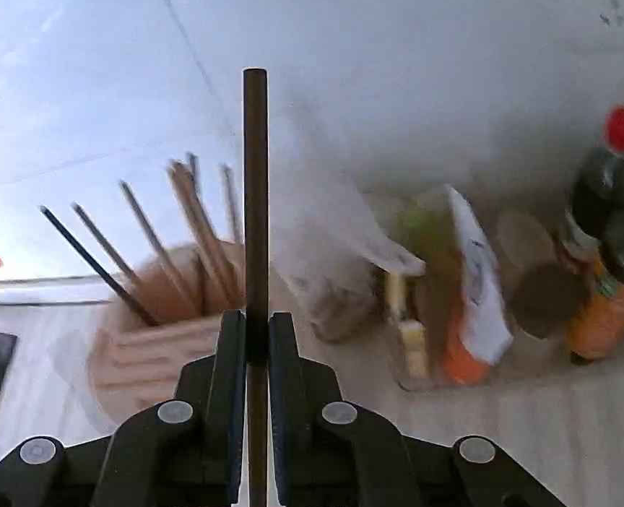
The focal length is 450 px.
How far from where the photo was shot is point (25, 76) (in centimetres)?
27.8

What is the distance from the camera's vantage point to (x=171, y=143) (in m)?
0.334

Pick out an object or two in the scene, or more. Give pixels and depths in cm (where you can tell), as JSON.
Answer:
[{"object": "dark brown chopstick", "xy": [256, 182], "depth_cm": 10.2}, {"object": "wooden utensil holder", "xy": [180, 320]}]

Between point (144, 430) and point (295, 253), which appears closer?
point (144, 430)

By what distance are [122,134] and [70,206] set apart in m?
0.126

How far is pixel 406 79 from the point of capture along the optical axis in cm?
28.5

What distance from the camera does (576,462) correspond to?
0.327 m

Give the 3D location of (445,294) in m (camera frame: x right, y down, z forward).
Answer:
(0.106, 0.033, 0.338)

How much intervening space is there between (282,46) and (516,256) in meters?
0.242

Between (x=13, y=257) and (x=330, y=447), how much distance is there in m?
0.566

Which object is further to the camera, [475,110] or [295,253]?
[295,253]

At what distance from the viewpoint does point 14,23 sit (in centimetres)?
24.0

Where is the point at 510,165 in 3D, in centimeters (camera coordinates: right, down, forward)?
(16.8, -7.0, 33.9)

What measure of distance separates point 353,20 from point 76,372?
19.93 inches

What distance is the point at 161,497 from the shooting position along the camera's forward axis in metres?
0.060

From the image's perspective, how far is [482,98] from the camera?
0.293 metres

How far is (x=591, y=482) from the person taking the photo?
310 mm

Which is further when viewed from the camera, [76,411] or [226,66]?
[76,411]
